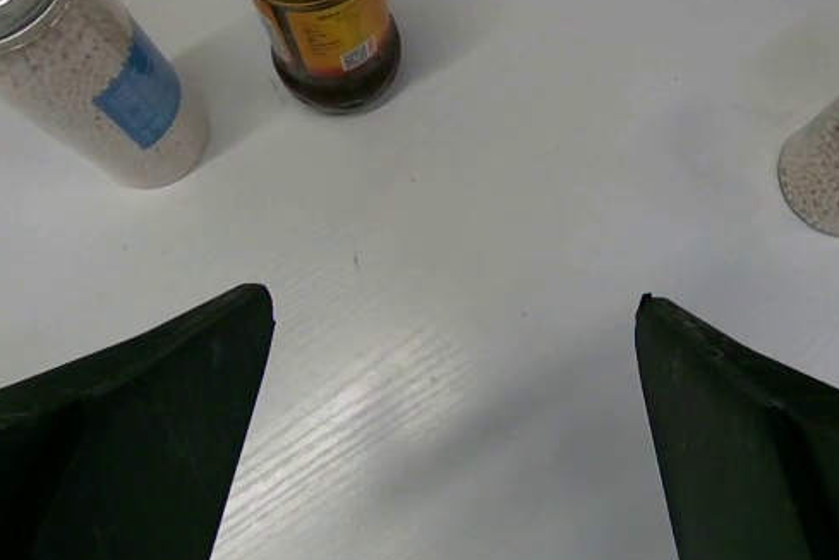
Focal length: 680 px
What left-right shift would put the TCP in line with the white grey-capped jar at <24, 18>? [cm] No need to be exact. Left 14 cm.
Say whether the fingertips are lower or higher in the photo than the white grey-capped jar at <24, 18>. Lower.
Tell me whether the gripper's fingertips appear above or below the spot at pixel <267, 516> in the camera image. Above.
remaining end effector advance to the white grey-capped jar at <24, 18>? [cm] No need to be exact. Approximately 10 cm.
